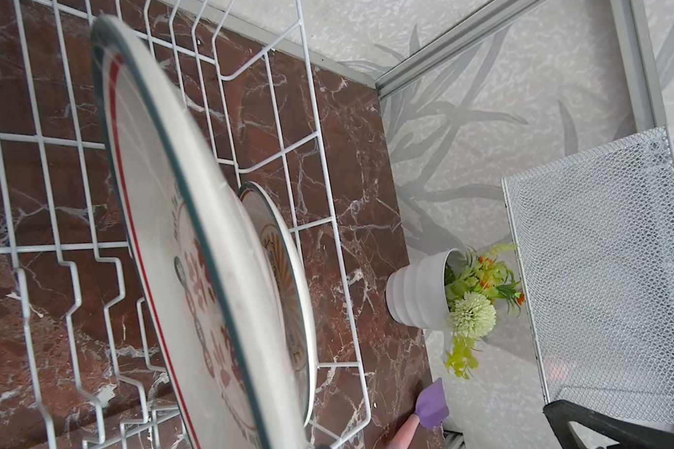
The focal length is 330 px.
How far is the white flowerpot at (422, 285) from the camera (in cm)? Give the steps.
True size ≈ 11.2 cm
Edges: (414, 326), (429, 256)
Size in the image = √((429 − 414)² + (326 − 256)²) = 72 px
Distance = focal length × true size ÷ size in the image = 330 × 11.2 ÷ 72 = 51.3 cm
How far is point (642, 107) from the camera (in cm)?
45.8
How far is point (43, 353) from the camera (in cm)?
26.0
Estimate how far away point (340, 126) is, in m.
0.573
